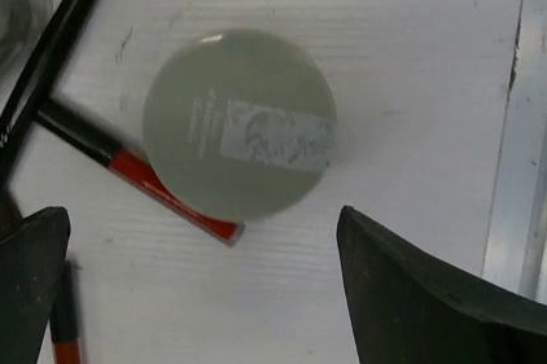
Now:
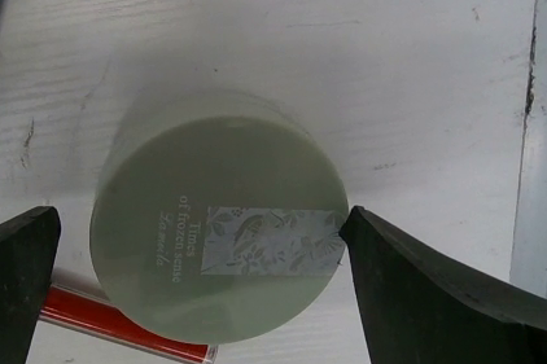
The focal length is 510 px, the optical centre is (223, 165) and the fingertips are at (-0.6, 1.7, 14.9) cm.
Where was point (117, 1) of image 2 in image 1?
out of view
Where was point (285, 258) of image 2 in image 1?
[284, 152]
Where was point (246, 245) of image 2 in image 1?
[255, 136]
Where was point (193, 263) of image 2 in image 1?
[214, 145]
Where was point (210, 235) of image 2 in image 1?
[228, 123]
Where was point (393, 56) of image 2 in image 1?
[408, 24]
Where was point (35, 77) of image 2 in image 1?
out of view
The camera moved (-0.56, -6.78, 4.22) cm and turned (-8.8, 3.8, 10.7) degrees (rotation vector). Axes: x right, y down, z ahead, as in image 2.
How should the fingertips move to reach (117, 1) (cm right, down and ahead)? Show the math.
Match in image 1: out of view, so can't triangulate
Depth by eye ≈ 15.0 cm
Right of the camera = (x − centre x) × depth / focal length = (117 − 223) × 15.0 / 510 = -3.1 cm
Down from the camera = (y − centre y) × depth / focal length = (1 − 165) × 15.0 / 510 = -4.8 cm
Offset = (right, down, depth) − fingertips = (-3.1, -4.8, 15.0) − (-0.6, 1.7, 14.9) = (-2.5, -6.5, 0.1) cm
Would the fingertips close on that exact spot? no
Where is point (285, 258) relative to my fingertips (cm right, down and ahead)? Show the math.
Match in image 1: (284, 152)
Lens distortion: small
Without the rotation = (284, 152) rotated by (8.8, -3.8, -10.7) degrees = (240, 65)
Disparity in y = 65 − 258 = -193 px
Pixels from centre = 65 − 165 = -100 px
Depth = (focal length × move down − pixels from centre × move ahead) / disparity = (510 × (-6.78) − (-100) × 4.22) / (-193) = (-3457.8 − (-422)) / (-193) = -3035.8 / (-193) = 15.7 cm
Right of the camera = (x − centre x) × depth / focal length = (285 − 223) × 15.7 / 510 = 1.9 cm
Down from the camera = (y − centre y) × depth / focal length = (258 − 165) × 15.7 / 510 = 2.9 cm
Offset = (right, down, depth) − fingertips = (1.9, 2.9, 15.7) − (-0.6, 1.7, 14.9) = (2.5, 1.2, 0.8) cm
Would the fingertips close on that exact spot? maybe
